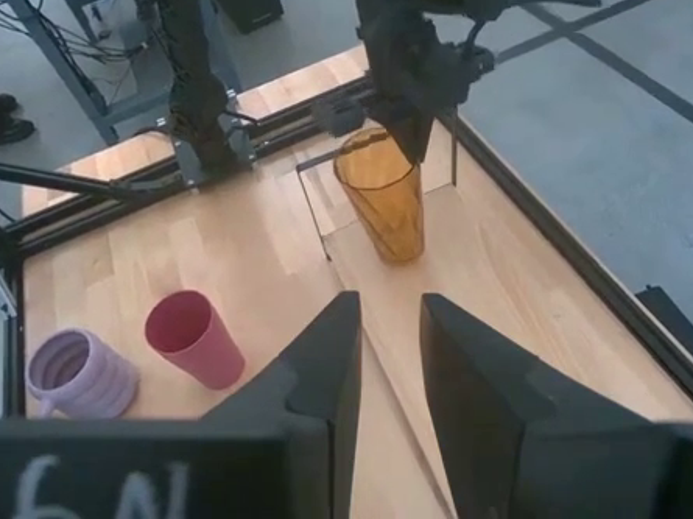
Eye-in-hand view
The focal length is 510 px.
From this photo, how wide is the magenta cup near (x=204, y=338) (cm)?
approx. 6.4 cm

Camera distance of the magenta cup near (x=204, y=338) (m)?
approx. 0.523 m

